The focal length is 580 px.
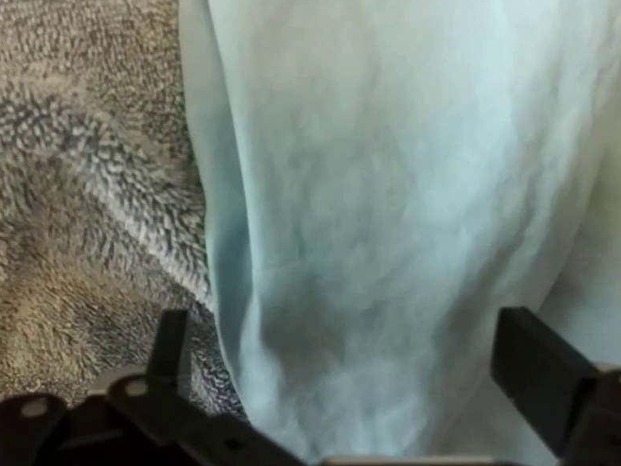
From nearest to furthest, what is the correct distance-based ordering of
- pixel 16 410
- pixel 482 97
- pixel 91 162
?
pixel 16 410, pixel 91 162, pixel 482 97

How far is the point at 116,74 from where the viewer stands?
6.24 inches

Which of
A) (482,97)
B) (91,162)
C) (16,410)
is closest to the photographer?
(16,410)

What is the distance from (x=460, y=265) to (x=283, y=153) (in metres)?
0.06

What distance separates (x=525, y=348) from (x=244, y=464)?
9.1 cm

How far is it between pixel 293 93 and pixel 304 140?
0.041 ft

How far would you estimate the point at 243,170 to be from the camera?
0.494 feet

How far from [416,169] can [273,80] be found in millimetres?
46

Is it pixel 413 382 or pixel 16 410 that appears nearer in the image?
pixel 16 410

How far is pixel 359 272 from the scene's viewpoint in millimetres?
164

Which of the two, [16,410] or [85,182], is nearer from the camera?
[16,410]

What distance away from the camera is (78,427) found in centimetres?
10.6

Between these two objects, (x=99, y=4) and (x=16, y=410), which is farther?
(x=99, y=4)

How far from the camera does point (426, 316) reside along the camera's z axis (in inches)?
6.70

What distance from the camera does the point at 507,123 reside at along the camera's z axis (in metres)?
0.17

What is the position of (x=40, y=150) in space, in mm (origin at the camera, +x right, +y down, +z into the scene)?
(-67, -21, 138)

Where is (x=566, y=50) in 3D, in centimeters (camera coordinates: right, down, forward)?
(6.8, -4.9, 16.8)

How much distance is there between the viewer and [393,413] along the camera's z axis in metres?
0.18

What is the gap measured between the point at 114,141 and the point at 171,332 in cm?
4.9

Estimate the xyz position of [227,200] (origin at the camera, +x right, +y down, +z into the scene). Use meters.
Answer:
(-0.022, -0.009, 0.156)

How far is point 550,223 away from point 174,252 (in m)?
0.11

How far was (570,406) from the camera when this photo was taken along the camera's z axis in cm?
13.4

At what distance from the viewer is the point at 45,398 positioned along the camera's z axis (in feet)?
0.34
